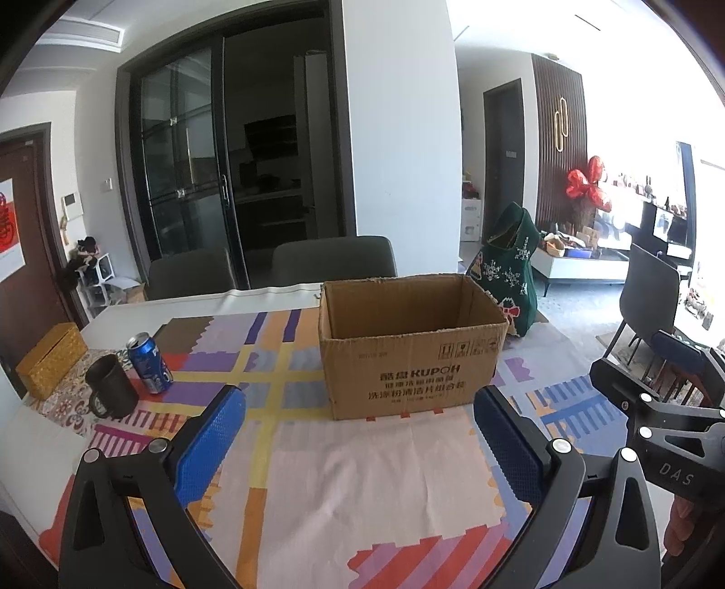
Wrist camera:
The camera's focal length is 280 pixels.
<question>Point to a patterned cloth. (Use "NOT_FOUND" if it's out of view.)</question>
<answer>x=363, y=476</answer>
<question>Need the farther of the surface at x=181, y=308 and the blue can from the camera. (Use "NOT_FOUND" if it's out of view.)</question>
<answer>surface at x=181, y=308</answer>
<question>Which object lies further away from the lens, the table near x=136, y=313 or the surface at x=219, y=505? (Use "NOT_FOUND" if it's out of view.)</question>
<answer>table near x=136, y=313</answer>
